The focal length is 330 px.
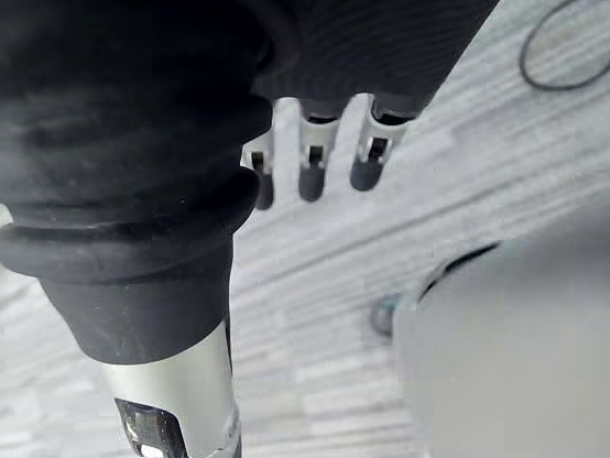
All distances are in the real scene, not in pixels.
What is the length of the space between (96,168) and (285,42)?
4.2cm

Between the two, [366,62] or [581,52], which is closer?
[366,62]

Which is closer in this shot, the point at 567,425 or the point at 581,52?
the point at 567,425

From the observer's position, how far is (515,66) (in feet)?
1.778

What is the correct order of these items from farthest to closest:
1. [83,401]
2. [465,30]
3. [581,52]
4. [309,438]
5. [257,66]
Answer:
1. [83,401]
2. [309,438]
3. [581,52]
4. [465,30]
5. [257,66]

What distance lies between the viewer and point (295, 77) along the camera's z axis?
88mm

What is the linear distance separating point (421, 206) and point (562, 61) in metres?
0.284

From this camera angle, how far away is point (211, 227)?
0.200 ft

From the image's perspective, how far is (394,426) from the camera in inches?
22.70

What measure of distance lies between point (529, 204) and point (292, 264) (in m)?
0.411

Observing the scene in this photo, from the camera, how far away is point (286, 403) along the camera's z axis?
670 millimetres

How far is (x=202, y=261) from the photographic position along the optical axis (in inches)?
2.50

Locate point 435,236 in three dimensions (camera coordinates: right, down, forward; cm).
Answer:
(21.6, 1.2, 57.2)

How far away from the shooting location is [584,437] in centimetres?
13.3

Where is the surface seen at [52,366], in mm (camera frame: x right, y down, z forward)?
(-850, 461, 1060)

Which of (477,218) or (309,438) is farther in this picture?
(309,438)

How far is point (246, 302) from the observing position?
731 millimetres

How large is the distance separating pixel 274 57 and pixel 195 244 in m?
0.041

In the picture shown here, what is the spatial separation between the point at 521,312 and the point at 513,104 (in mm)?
492

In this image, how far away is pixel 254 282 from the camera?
724mm

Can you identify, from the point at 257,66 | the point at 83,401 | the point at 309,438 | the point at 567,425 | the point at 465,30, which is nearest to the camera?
the point at 257,66

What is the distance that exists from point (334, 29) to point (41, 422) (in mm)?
1521

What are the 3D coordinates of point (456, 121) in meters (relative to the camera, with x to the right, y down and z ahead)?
(0.248, -0.177, 0.572)
